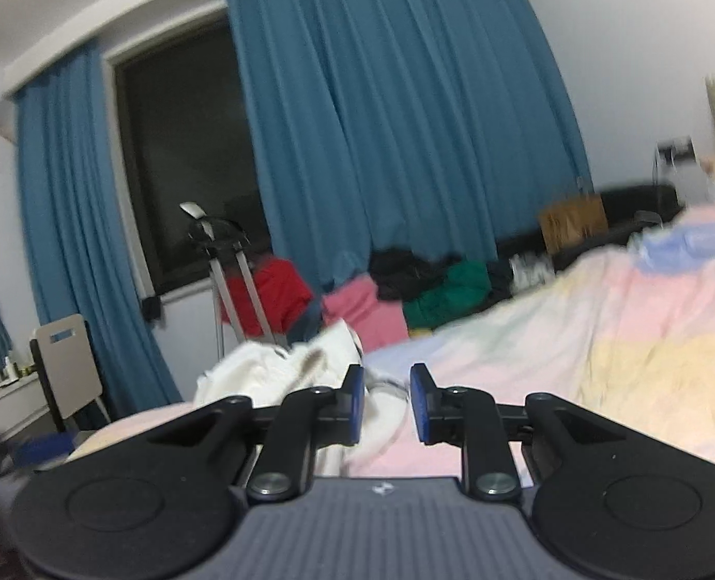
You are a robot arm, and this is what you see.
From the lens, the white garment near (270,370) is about 0.501 m away.
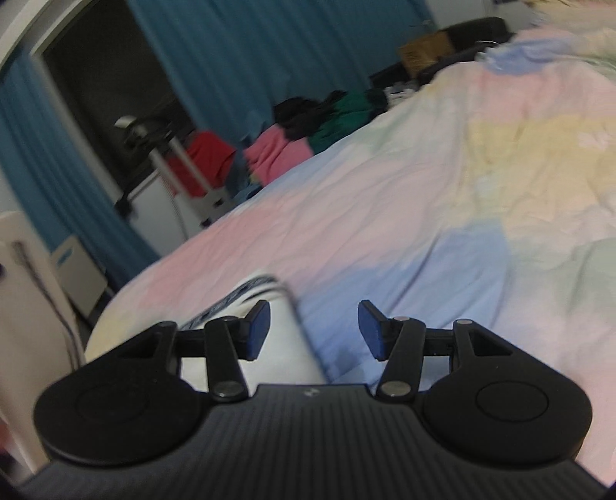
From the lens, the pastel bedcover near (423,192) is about 0.362 m away.
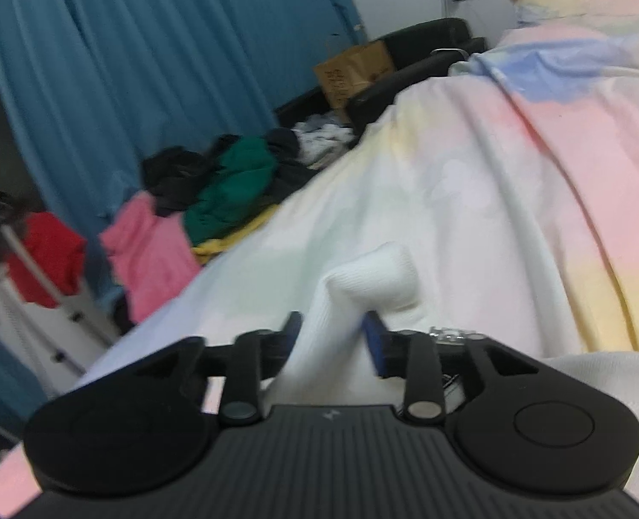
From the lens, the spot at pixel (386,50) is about 1.063 m away.
